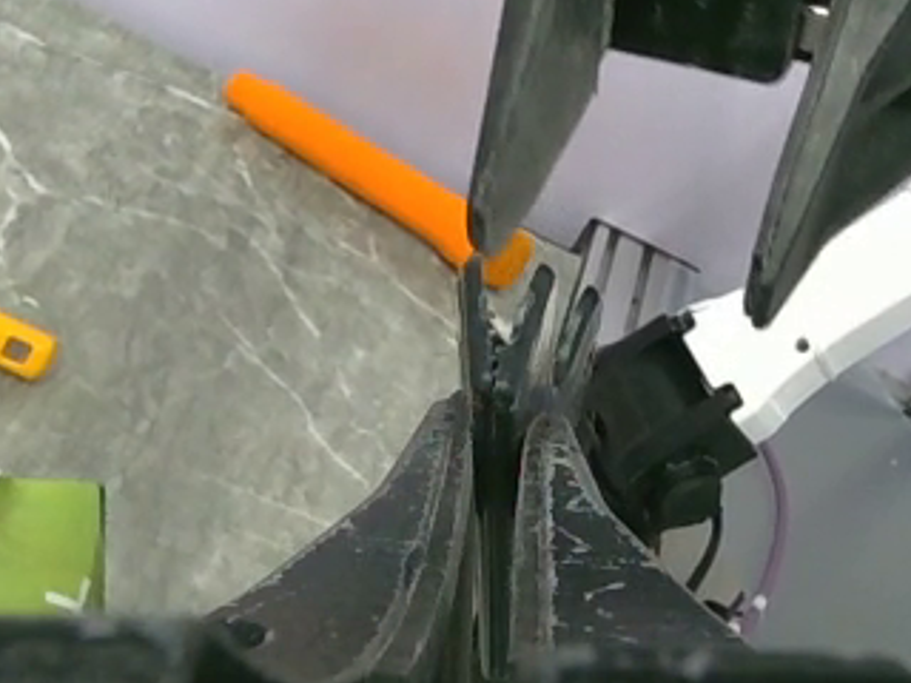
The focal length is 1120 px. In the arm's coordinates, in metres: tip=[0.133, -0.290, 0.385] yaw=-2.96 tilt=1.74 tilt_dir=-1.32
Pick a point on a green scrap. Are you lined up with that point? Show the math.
Green scrap: pixel (15, 539)
Spot straight below the gripper: below the image
Error right in the image: about -0.075 m
Error up in the image: about 0.085 m
Image right, in the arm's axes = (cos(yaw), sin(yaw)) = (cos(-2.96), sin(-2.96)) = (-0.984, -0.181)
Image up, in the arm's axes = (-sin(yaw), cos(yaw)) = (0.181, -0.984)
Move = error right * image right + error up * image up = -0.075 * (-0.984, -0.181) + 0.085 * (0.181, -0.984) = (0.089, -0.070) m
Target = tip + move = (0.133, -0.290) + (0.089, -0.070) = (0.222, -0.360) m
Distance to move = sqrt(0.089^2 + (-0.070)^2) = 0.113 m
Lined up (within 0.02 m)? 0.113 >= 0.02, so no
